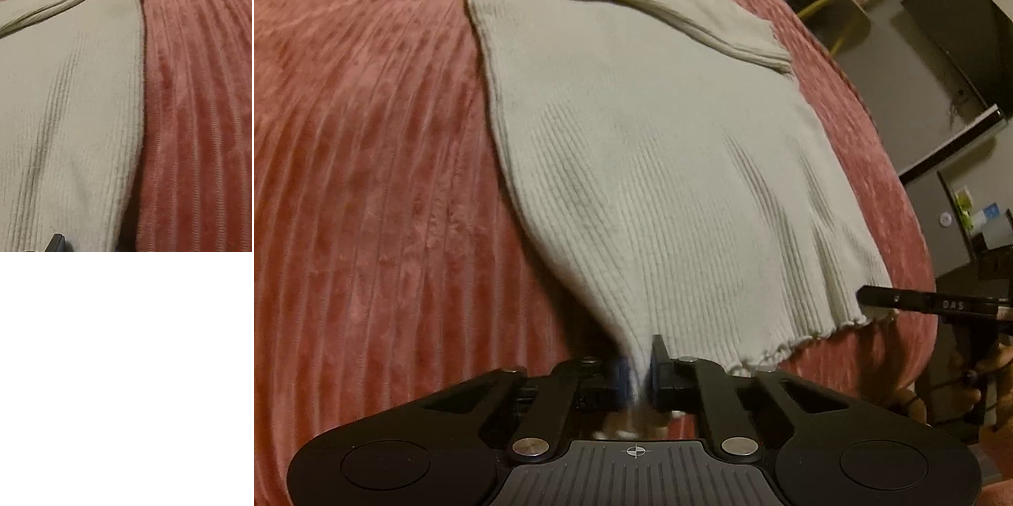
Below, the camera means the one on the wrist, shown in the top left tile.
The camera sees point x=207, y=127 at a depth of 0.150 m.
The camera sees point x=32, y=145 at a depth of 0.201 m.
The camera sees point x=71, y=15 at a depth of 0.310 m.
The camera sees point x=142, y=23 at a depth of 0.222 m.
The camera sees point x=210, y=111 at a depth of 0.155 m.
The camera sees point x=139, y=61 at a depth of 0.193 m.
